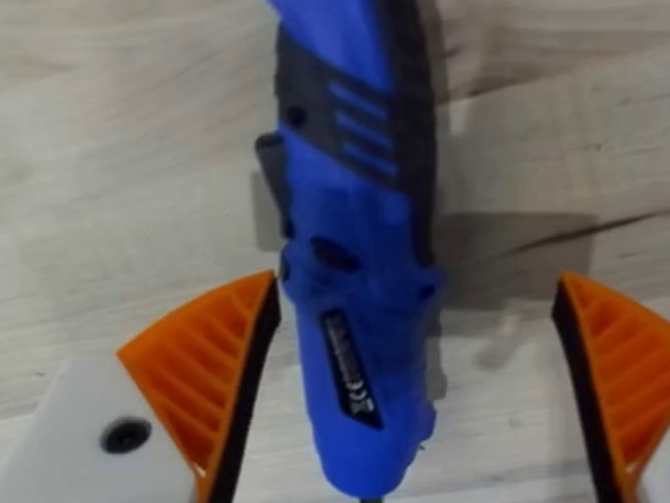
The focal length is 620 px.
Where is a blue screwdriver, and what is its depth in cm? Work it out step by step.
Position in the image: (352, 270)
Opposite edges: (285, 243), (432, 240)
Apparent size = √((432 - 285)² + (243 - 240)²) = 147 px
Physical size ≈ 5.0 cm
Depth = focal length · physical size / apparent size = 620 · 5.0 / 147 = 21.1 cm
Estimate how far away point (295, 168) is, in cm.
19.2
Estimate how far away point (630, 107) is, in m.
0.213
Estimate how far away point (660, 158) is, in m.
0.219
